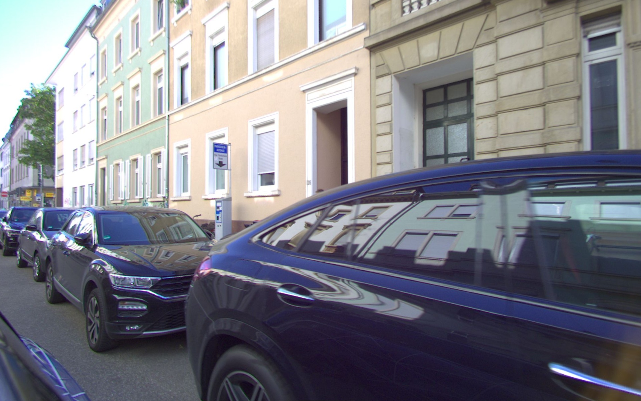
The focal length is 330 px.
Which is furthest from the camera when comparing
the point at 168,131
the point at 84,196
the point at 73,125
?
the point at 73,125

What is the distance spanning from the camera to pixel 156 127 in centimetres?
1417

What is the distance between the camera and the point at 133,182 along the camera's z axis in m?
16.2

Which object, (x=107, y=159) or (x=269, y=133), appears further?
(x=107, y=159)

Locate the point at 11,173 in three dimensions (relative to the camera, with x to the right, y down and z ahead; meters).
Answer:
(-44.86, -3.64, 49.15)

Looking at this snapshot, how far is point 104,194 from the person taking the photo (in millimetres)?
19650

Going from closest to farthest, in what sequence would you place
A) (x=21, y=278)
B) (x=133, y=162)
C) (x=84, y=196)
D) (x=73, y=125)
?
(x=21, y=278) < (x=133, y=162) < (x=84, y=196) < (x=73, y=125)

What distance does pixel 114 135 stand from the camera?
1784 centimetres

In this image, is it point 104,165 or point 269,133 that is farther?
point 104,165

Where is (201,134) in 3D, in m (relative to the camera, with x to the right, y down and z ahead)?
(-3.94, -2.18, 11.54)

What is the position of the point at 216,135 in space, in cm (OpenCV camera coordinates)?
(-325, -205, 1093)

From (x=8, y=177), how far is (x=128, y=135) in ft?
171

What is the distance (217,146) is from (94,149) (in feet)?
49.6

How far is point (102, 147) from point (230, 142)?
43.2ft

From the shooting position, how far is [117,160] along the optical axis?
680 inches

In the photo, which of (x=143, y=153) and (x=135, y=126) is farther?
(x=135, y=126)

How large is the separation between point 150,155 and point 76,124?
45.3ft

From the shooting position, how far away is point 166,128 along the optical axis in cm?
1324

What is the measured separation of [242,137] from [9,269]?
6.77m

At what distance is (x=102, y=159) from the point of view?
61.7 ft

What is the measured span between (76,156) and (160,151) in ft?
44.8

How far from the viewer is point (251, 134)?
31.7 feet

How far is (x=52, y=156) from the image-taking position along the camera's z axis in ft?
96.7
